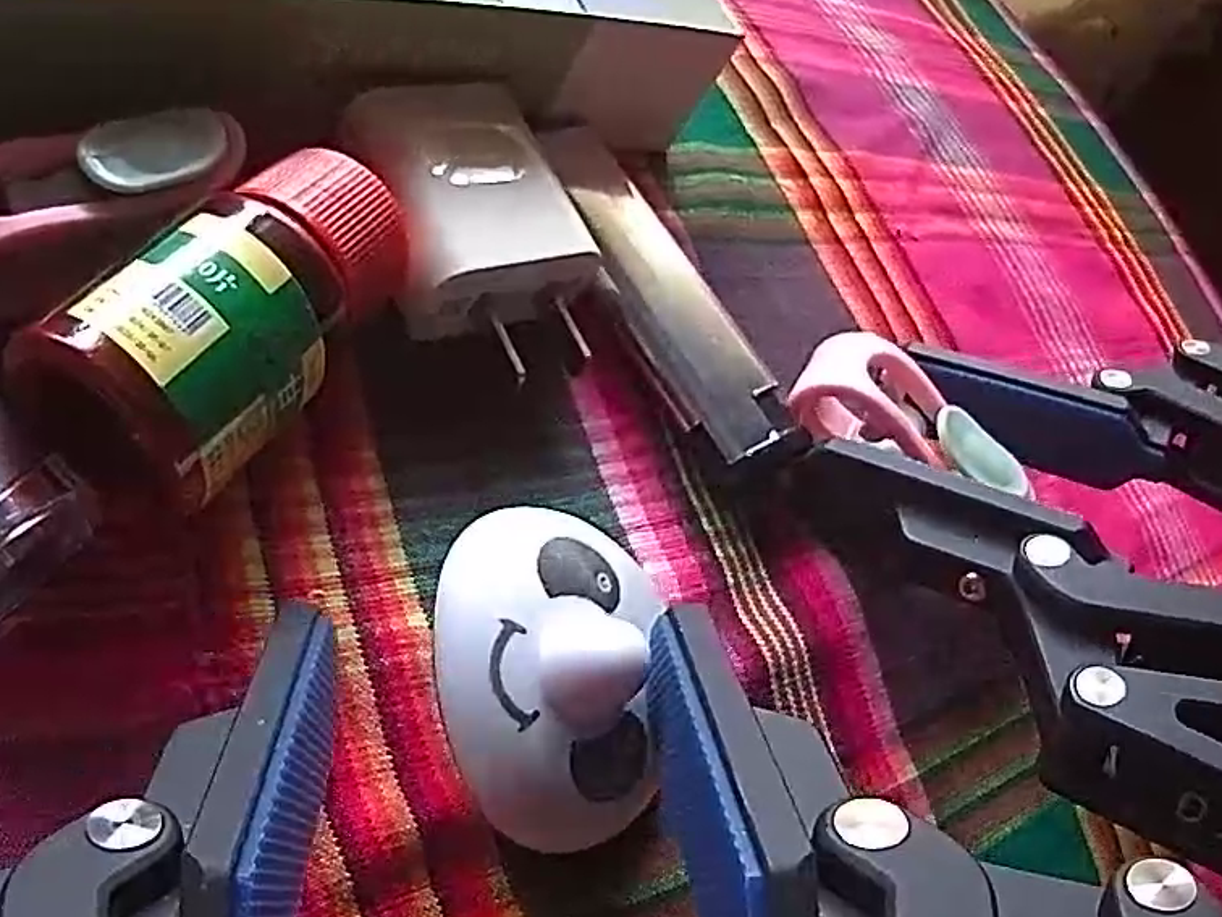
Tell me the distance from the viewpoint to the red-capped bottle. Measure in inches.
4.3 inches
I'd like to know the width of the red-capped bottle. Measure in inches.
1.1 inches
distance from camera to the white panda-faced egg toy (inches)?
4.7 inches
